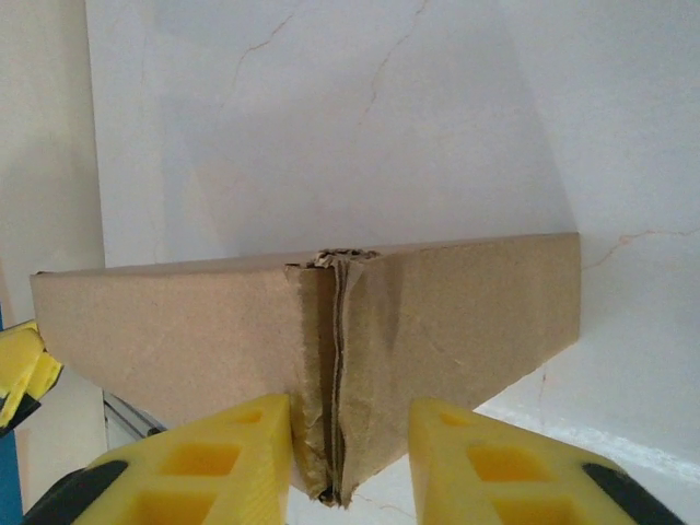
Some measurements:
Depth-wise, the box @ <164, 323> or the spot at <283, 108>: which comes first? Answer in JSON.
=> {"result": "box @ <164, 323>"}
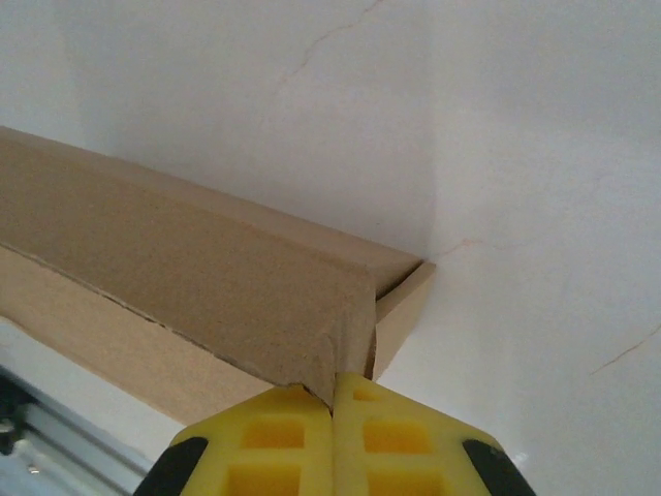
Depth-wise, the spot at <96, 275> or the spot at <297, 159>: which comes first? Answer in JSON.
=> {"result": "spot at <96, 275>"}
